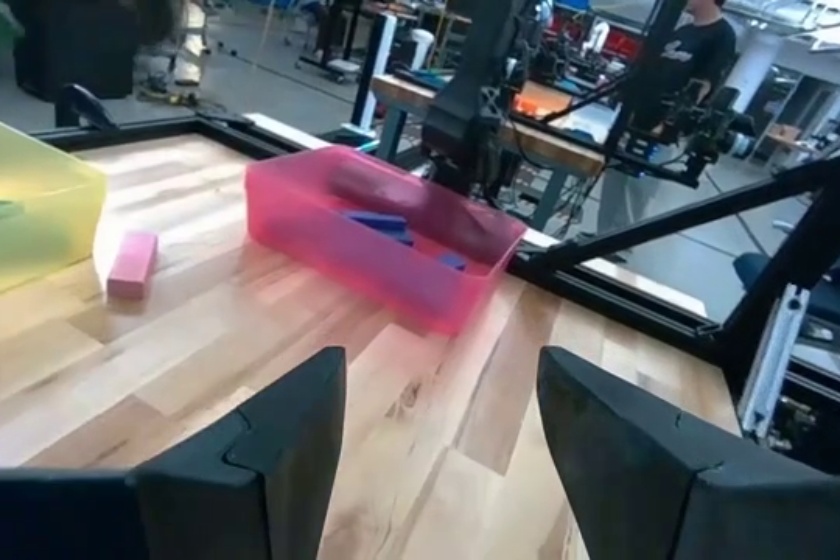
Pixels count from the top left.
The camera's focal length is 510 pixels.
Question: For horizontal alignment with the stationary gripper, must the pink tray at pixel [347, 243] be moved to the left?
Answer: no

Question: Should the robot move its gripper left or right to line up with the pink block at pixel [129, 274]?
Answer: left

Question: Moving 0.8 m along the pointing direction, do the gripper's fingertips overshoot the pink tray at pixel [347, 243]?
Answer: yes

